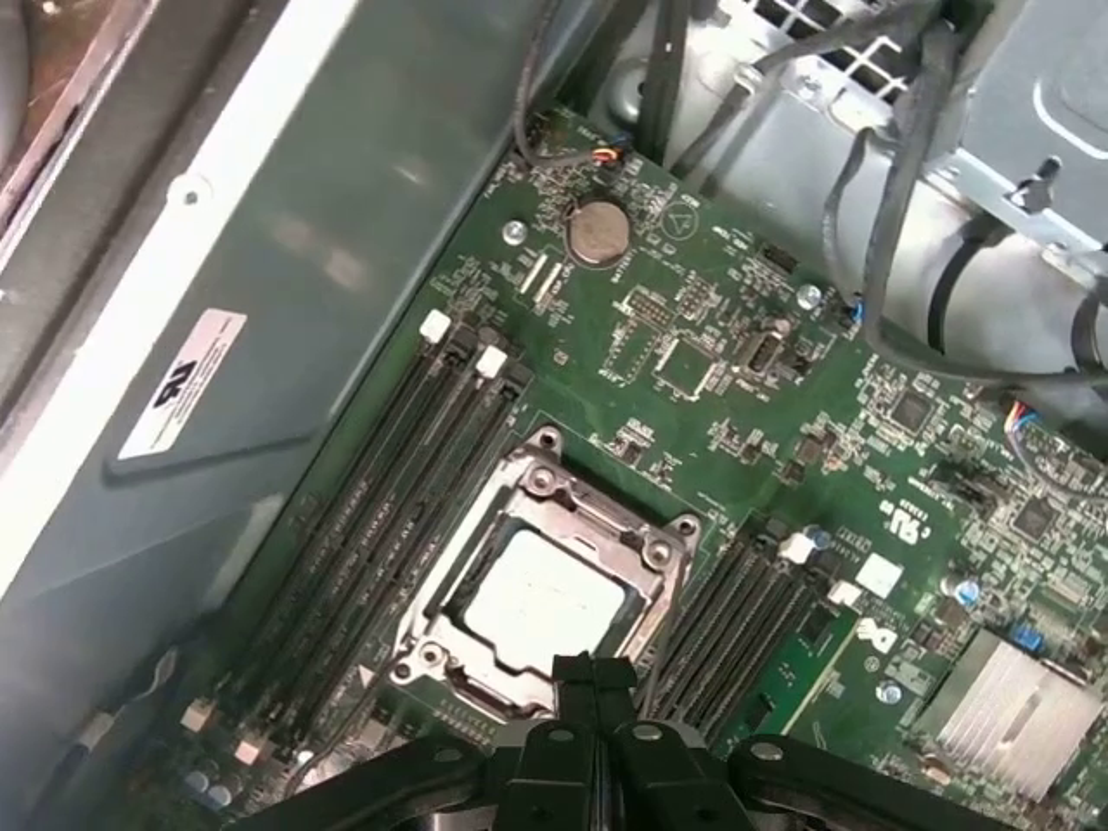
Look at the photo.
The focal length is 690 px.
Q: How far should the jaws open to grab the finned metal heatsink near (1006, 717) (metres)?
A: 0.048 m
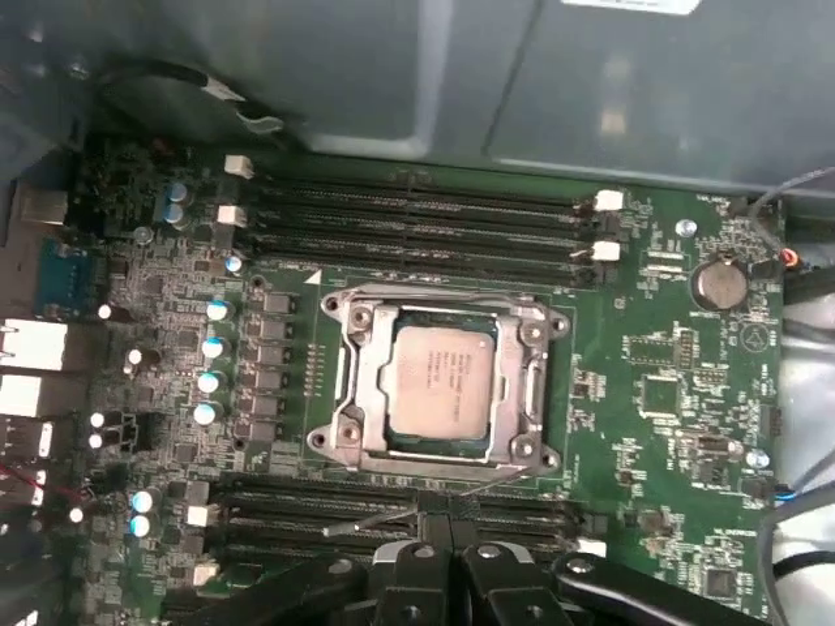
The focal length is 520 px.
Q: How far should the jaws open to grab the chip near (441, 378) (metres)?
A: 0.040 m
